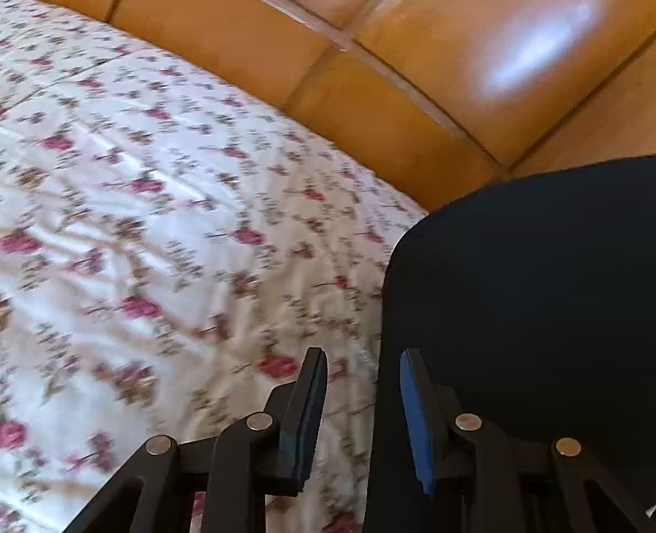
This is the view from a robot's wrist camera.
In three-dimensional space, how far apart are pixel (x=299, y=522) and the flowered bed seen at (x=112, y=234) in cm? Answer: 22.2 cm
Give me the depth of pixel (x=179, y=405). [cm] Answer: 16.8 cm
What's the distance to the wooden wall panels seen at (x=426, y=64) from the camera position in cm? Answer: 42.9 cm
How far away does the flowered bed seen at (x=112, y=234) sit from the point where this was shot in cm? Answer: 20.6 cm
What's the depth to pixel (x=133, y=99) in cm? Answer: 29.6 cm
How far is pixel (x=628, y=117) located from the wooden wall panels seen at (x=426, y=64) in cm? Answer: 42.8 cm
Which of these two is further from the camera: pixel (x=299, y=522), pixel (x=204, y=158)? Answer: pixel (x=204, y=158)
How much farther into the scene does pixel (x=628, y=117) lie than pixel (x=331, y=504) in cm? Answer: 23.7 cm
